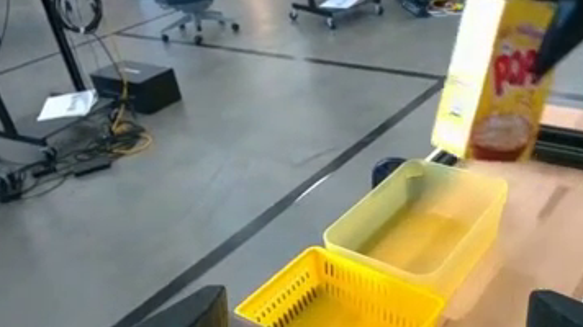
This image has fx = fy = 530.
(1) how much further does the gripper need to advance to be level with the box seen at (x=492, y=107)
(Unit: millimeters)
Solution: Approx. 308 millimeters.
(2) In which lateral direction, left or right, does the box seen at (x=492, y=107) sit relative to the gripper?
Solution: Right.
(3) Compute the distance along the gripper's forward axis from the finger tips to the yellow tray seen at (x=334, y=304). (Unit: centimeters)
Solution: Approx. 37.5 centimeters.
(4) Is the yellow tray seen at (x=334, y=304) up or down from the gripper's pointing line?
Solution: Down.
